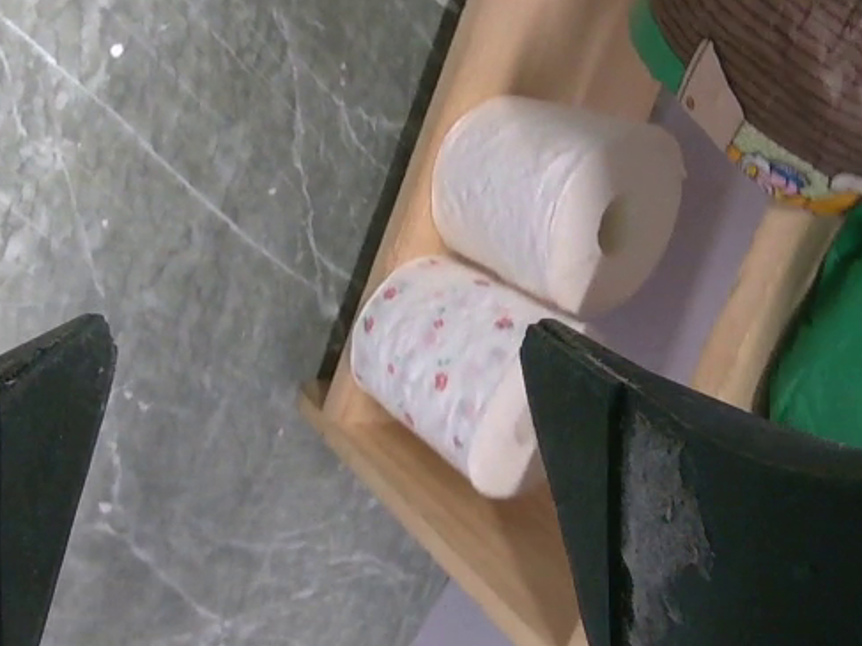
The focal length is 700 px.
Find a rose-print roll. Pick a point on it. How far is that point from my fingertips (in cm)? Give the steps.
Where the fingertips would meet: pixel (329, 325), depth ~ 14.9 cm
Rose-print roll: pixel (439, 331), depth ~ 39.3 cm
Forward = object depth - fingertip depth = 39.3 - 14.9 = 24.4 cm
Right of the fingertips ~ 5.7 cm
Down from the fingertips ~ 3.1 cm
Total distance = sqrt(forward**2 + right**2 + down**2) = sqrt(24.4**2 + 5.7**2 + 3.1**2) = 25.2 cm
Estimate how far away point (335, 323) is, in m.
0.522
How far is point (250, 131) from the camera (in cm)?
43.4
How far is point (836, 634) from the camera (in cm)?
6.3
